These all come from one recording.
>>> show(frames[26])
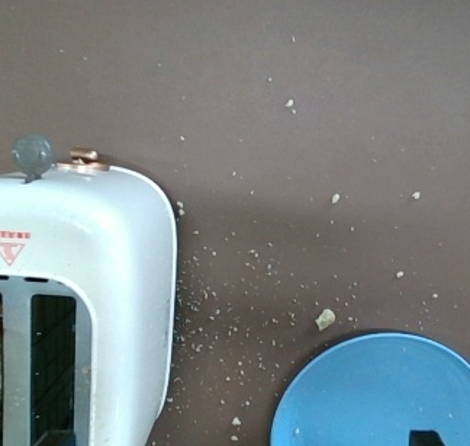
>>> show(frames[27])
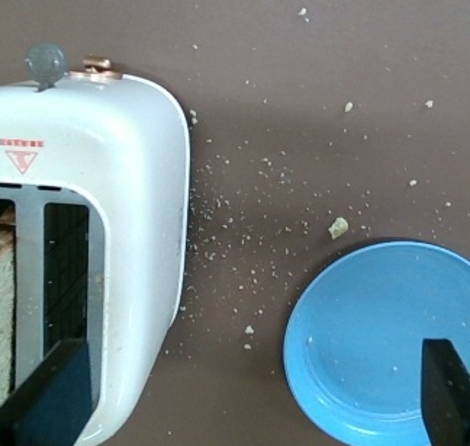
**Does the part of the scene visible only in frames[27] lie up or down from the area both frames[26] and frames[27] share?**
Down.

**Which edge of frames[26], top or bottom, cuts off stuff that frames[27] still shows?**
Bottom.

